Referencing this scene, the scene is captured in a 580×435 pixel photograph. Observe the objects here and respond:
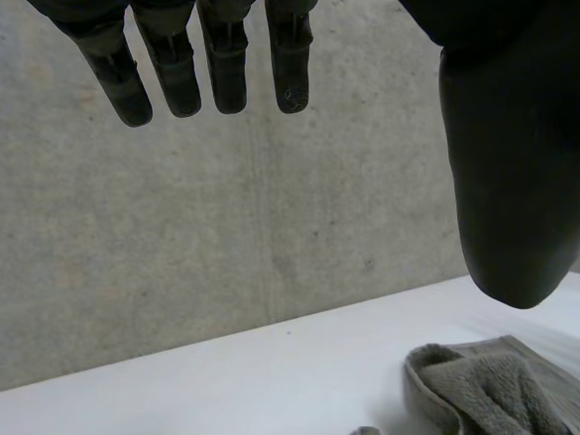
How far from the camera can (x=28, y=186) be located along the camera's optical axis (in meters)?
0.552

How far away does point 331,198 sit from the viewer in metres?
0.733

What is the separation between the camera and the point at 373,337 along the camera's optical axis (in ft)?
2.118

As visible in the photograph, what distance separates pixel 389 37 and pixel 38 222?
2.231 ft

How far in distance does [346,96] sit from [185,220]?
369 mm

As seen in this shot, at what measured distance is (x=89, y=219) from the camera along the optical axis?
58.4 centimetres

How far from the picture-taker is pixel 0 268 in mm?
548

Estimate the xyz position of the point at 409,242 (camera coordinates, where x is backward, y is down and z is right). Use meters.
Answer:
(-0.811, 0.052, 0.253)

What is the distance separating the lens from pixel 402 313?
0.718 m

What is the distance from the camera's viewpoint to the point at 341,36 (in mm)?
709

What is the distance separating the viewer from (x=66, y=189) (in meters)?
0.569

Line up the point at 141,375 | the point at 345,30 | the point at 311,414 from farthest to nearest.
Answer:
the point at 345,30 → the point at 141,375 → the point at 311,414

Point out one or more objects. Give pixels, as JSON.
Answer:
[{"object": "towel", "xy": [497, 398]}]

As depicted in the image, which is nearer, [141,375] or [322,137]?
[141,375]

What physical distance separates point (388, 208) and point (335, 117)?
212 millimetres

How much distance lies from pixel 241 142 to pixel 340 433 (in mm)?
457

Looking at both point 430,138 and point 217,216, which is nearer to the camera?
point 217,216

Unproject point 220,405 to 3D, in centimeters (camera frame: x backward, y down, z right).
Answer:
(-49.0, 23.9, -8.8)
